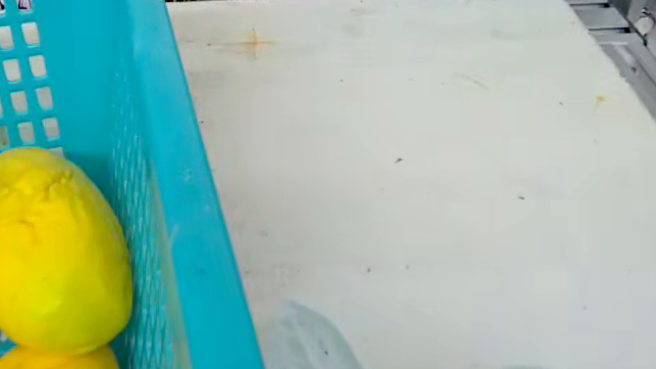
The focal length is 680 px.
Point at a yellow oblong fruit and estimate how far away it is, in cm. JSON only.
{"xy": [46, 236], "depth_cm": 20.1}
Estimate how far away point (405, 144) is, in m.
0.342
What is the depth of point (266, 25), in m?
0.425
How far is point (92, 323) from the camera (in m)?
0.201
